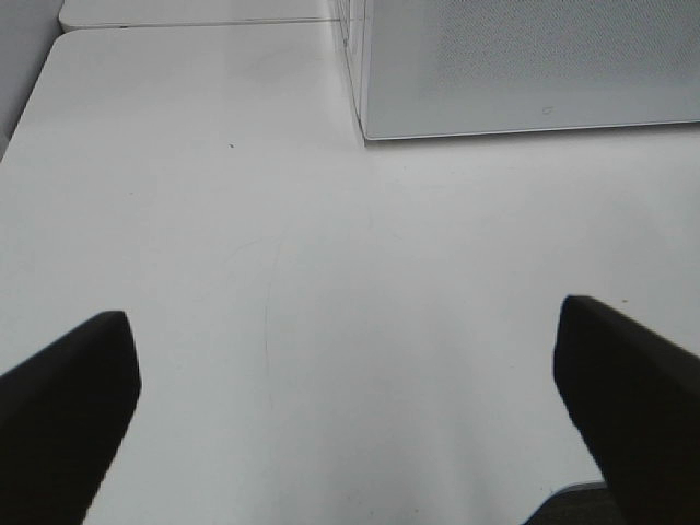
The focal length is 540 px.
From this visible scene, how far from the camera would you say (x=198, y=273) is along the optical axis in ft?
1.445

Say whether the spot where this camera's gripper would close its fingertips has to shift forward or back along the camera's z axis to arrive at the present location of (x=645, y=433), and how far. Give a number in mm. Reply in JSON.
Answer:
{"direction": "back", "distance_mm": 28}

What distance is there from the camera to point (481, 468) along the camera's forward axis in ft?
1.139

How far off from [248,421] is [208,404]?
3.1 cm

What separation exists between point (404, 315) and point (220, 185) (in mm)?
215

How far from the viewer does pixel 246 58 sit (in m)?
0.640

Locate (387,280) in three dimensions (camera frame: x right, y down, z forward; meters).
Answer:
(0.032, 0.034, 0.439)

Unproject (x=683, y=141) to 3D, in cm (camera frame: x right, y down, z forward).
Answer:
(34.0, -9.8, 55.3)

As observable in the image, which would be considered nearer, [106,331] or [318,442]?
[106,331]

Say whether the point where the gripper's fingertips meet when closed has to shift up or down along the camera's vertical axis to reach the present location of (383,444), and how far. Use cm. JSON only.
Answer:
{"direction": "down", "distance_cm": 10.3}

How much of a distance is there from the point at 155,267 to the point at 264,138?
179 millimetres

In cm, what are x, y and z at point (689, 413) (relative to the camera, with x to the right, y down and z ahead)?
(5.1, 2.6, 8.1)

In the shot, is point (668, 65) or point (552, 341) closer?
point (552, 341)

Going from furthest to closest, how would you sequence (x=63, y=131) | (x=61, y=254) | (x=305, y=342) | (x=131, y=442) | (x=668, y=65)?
1. (x=63, y=131)
2. (x=668, y=65)
3. (x=61, y=254)
4. (x=305, y=342)
5. (x=131, y=442)

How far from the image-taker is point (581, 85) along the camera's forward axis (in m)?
0.503

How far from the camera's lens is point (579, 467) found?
13.73 inches

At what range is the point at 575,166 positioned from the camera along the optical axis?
52.8cm

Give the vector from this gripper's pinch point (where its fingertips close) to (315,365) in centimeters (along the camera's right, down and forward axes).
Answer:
(-2.3, 6.0, 26.9)

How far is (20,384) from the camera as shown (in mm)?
87

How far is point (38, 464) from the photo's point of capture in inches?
3.37

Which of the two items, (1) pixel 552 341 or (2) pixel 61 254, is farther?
(2) pixel 61 254

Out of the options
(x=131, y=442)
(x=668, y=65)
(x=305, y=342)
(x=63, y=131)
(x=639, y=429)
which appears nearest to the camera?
(x=639, y=429)

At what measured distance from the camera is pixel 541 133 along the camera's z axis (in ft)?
1.831

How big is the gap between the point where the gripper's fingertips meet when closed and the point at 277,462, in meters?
0.257

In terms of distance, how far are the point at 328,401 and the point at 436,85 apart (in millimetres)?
285

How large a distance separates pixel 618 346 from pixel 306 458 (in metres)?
0.289

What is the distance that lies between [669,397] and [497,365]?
0.319m
